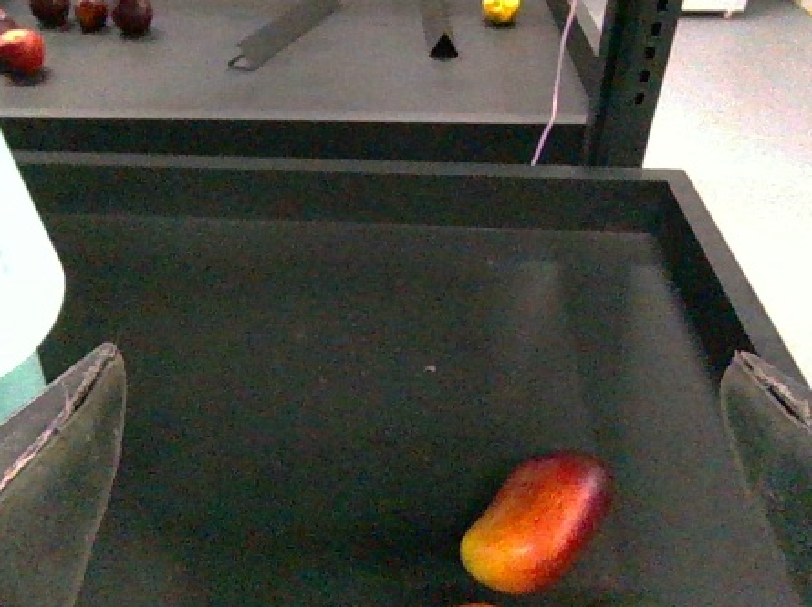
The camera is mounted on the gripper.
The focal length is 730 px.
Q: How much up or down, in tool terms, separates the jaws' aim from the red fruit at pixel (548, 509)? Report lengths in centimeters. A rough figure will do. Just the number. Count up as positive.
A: -33
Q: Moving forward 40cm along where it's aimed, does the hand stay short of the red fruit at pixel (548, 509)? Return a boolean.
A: False
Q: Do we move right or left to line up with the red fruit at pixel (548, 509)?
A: right
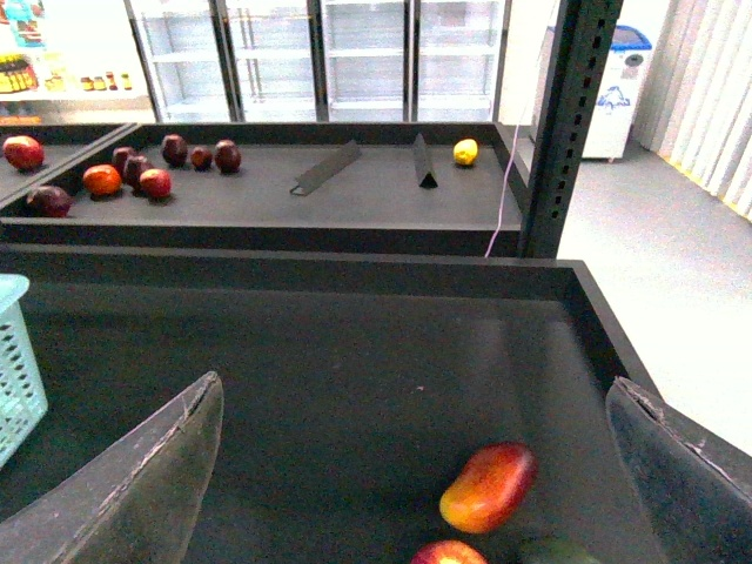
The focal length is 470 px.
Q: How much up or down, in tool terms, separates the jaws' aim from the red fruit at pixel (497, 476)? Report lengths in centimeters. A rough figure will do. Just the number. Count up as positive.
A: -33
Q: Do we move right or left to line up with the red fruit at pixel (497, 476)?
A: right
